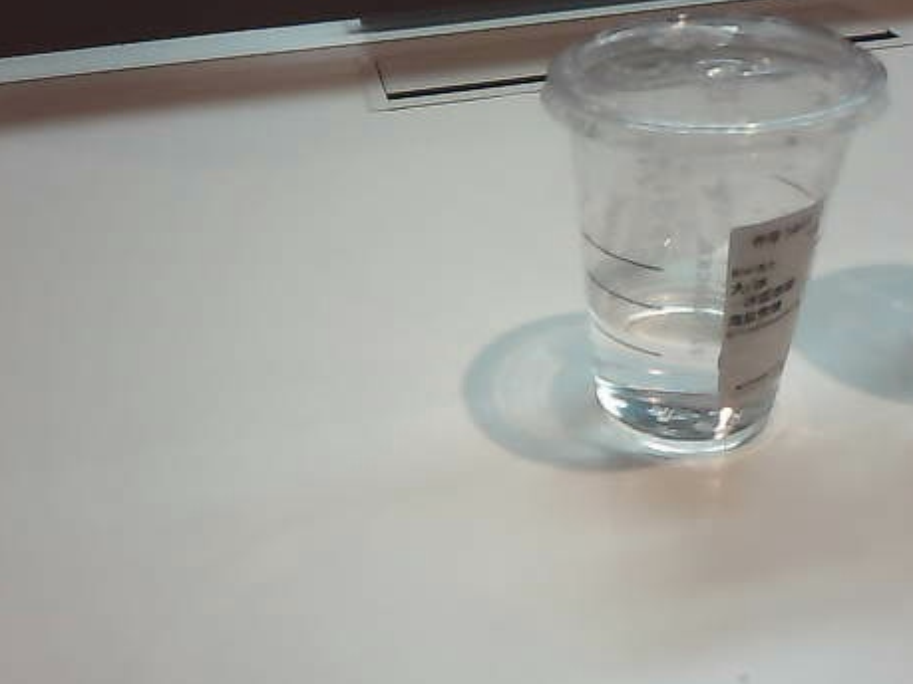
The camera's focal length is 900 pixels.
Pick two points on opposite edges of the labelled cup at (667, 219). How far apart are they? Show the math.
True size ≈ 13.4 cm
Edges: (599, 408), (741, 18)
Size in pixels = √((741 - 599)² + (408 - 18)²) = 415 px
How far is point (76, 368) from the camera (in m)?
0.375
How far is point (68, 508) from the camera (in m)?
0.308
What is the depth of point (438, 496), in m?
0.303
